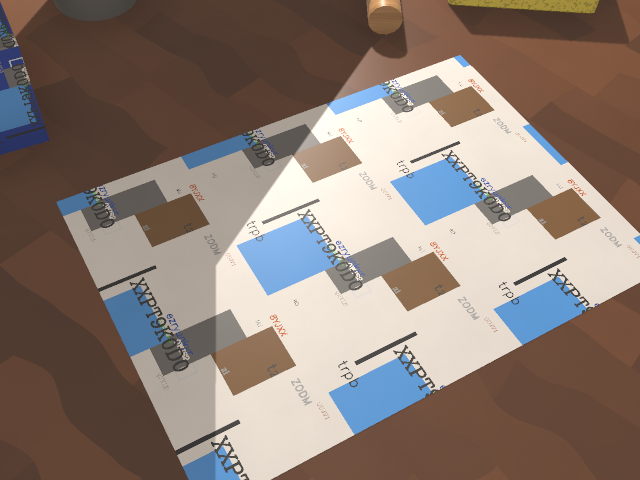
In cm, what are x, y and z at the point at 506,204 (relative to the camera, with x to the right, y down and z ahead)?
(11.4, -2.2, 47.8)

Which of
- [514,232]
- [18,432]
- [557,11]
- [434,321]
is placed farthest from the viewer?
[557,11]

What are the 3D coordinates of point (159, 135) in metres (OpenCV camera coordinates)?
(-0.103, -0.067, 0.500)

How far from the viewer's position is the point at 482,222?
1.536 ft

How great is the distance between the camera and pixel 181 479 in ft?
1.202

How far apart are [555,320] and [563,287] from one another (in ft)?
0.078

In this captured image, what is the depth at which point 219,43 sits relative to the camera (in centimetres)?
55.8

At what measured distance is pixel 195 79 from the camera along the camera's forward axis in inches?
21.01

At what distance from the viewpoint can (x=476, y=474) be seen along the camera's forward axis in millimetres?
374

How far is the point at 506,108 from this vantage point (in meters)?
0.530

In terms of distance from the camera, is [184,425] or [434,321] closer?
[184,425]

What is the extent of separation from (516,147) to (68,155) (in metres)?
0.285

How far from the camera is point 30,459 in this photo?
0.369 metres

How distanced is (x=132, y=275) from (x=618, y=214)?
0.292 meters

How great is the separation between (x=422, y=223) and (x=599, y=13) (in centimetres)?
26.1

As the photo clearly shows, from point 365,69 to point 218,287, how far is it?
0.206 meters

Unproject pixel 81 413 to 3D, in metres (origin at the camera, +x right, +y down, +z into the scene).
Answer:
(-0.117, 0.085, 0.384)

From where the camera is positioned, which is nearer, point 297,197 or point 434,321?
point 434,321

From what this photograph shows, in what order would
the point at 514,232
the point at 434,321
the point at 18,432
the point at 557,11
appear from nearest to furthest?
the point at 18,432 < the point at 434,321 < the point at 514,232 < the point at 557,11

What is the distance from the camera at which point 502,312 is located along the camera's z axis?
1.411 feet

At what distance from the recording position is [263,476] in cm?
36.9

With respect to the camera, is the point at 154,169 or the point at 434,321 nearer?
the point at 434,321

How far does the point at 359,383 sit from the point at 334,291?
2.26 inches
